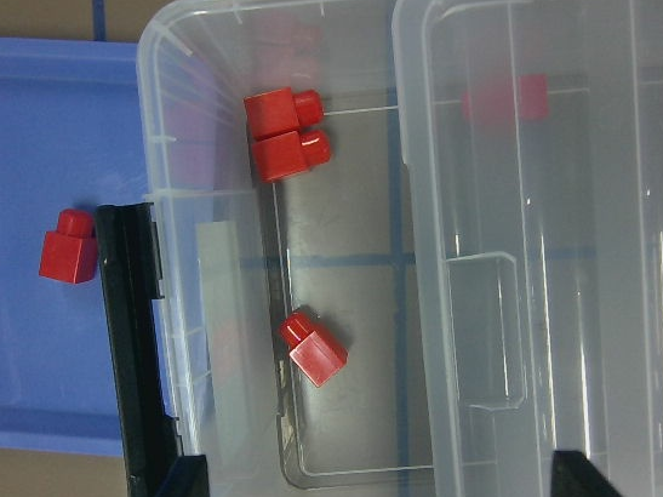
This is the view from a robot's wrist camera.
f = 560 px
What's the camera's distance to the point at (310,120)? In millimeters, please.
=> 441
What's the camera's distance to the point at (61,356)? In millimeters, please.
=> 486
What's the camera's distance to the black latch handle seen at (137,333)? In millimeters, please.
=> 306
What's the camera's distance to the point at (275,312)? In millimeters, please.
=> 472
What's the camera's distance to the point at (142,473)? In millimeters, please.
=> 305
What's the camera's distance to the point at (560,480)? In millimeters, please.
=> 137
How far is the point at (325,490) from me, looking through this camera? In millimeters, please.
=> 485
